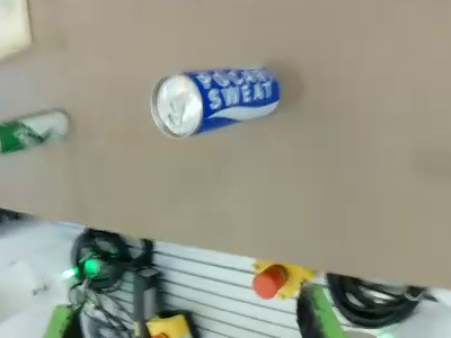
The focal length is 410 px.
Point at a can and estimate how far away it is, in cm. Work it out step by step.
Pixel: (194, 103)
Edges: (207, 69), (222, 126)
Apparent size = sqrt((222 - 207)^2 + (126 - 69)^2) = 59 px
True size: about 4.7 cm
Depth = focal length * true size / apparent size = 410 * 4.7 / 59 = 32.7 cm
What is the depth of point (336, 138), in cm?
37.4
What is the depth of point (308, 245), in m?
0.43
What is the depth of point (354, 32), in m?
0.33
